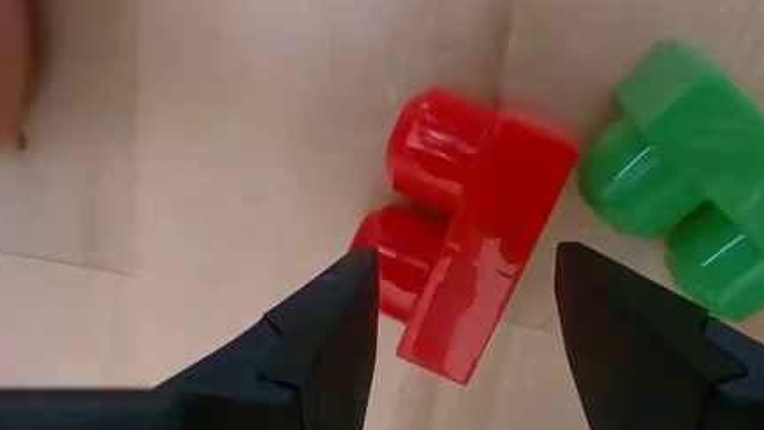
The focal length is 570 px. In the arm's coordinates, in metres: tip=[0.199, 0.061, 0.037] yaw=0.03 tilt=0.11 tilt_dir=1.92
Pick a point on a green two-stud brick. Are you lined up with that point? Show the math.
Green two-stud brick: at (697, 177)
Going straight down, the gripper lands at: (464, 253)
Gap right in the image ≈ 0.048 m
Gap up in the image ≈ 0.018 m
Image right, in the arm's axes = (cos(yaw), sin(yaw)) = (cos(0.03), sin(0.03)) = (1.000, 0.030)
Image up, in the arm's axes = (-sin(yaw), cos(yaw)) = (-0.030, 1.000)
Move = gap right × image right + gap up × image up = 0.048 × (1.000, 0.030) + 0.018 × (-0.030, 1.000) = (0.047, 0.019) m
New position = tip + move = (0.199, 0.061) + (0.047, 0.019) = (0.246, 0.080) m
Length of the move = √(0.047² + 0.019²) = 0.051 m
Lined up (within 0.02 m)? 0.051 ≥ 0.02, so no
